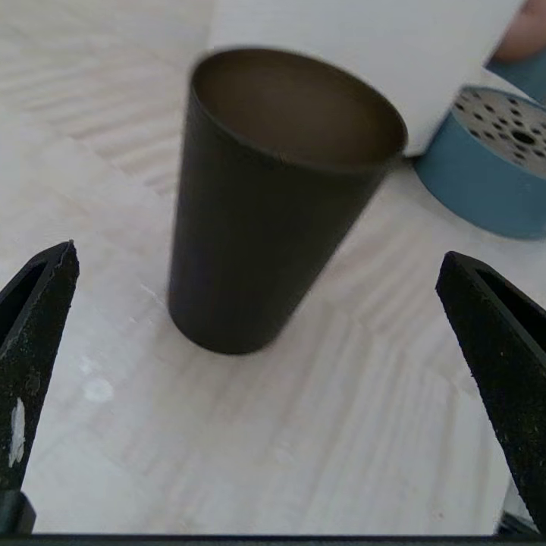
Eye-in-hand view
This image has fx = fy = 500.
width across the dark tapered cup: 71mm
the round perforated drip tray depth estimate: 370mm
length estimate for the dark tapered cup: 127mm
the dark tapered cup distance from lens: 211mm
d(the dark tapered cup at [293, 133], the round perforated drip tray at [515, 127]): 254mm
